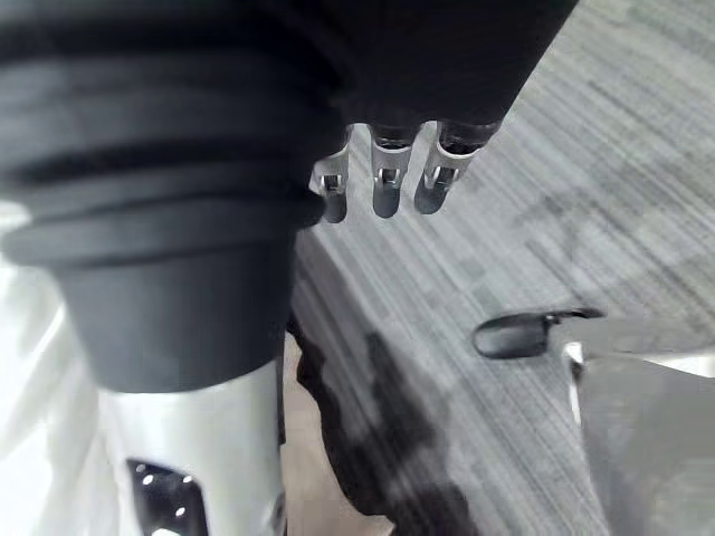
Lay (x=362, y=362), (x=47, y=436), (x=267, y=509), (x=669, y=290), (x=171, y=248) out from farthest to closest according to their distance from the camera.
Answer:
(x=362, y=362) > (x=669, y=290) > (x=47, y=436) > (x=267, y=509) > (x=171, y=248)

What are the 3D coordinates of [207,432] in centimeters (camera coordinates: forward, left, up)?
(5.8, 2.4, -2.6)

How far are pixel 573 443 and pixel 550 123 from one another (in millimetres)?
524

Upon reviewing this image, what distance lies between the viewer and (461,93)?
0.07 m

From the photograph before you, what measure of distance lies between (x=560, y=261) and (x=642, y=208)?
13.7 centimetres

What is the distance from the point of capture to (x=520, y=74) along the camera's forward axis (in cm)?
7.4

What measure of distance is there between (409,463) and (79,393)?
52.3 centimetres

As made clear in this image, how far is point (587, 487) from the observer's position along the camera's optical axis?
0.49 metres

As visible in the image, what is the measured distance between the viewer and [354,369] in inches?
27.24

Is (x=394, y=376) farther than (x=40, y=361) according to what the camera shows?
Yes

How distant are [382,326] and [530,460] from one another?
321 mm

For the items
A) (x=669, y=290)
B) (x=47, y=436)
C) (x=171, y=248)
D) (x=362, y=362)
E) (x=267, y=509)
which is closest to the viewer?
(x=171, y=248)

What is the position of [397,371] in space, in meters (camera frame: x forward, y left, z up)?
(0.644, -0.092, -0.171)

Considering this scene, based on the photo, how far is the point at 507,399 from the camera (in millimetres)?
551

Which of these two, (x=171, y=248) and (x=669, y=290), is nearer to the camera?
(x=171, y=248)

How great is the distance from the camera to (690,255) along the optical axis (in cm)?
48.0

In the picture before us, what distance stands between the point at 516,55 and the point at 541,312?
566 mm

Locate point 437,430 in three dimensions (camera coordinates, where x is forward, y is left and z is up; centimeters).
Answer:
(59.4, -15.5, -26.2)

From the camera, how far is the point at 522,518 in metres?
0.52

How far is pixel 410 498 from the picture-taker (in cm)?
60.2

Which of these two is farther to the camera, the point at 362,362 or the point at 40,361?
the point at 362,362

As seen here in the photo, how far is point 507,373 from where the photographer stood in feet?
1.82

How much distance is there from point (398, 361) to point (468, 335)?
14.0 centimetres
